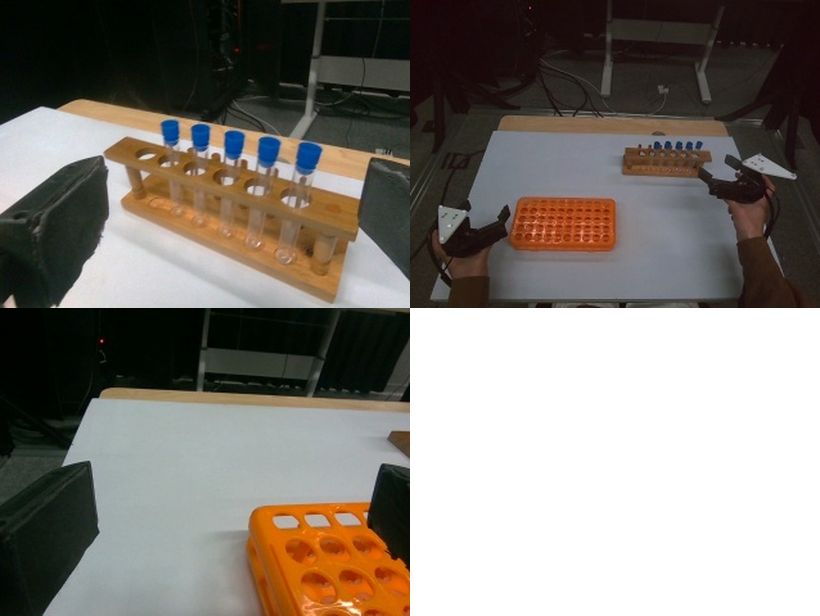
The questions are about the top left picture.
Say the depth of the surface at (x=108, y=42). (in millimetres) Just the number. 1564
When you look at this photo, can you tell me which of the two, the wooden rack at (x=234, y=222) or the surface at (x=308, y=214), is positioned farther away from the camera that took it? wooden rack at (x=234, y=222)
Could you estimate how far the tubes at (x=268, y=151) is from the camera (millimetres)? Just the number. 201
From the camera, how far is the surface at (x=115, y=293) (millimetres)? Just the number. 251
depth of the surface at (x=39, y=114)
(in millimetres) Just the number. 607
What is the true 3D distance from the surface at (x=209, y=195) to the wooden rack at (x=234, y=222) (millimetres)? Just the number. 50
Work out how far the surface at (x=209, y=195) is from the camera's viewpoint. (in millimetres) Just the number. 323
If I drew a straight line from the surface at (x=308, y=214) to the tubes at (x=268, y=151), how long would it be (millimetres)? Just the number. 52
